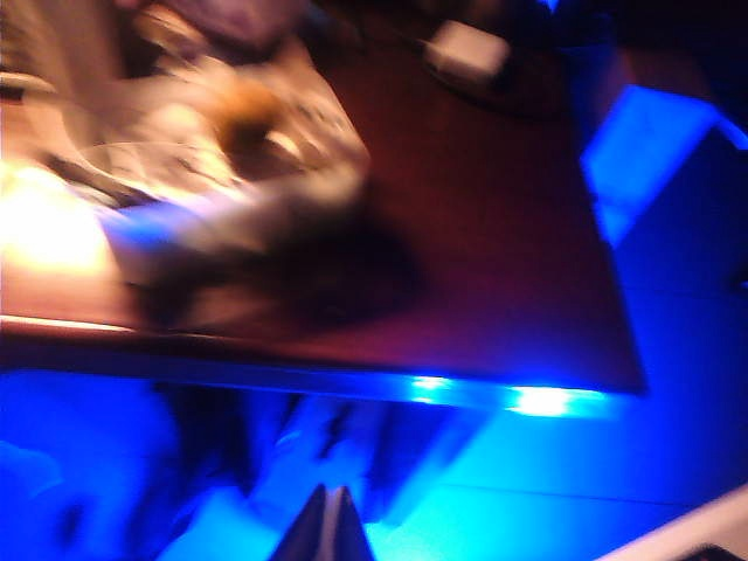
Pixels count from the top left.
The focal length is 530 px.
does the box seen at (292, 175) fall within 20 cm of gripper tips
(Y/N) -> N.
I need the distance from the fingertips to the kiwi seen at (247, 108). (Unit: centimetres) Digits only. -> 40
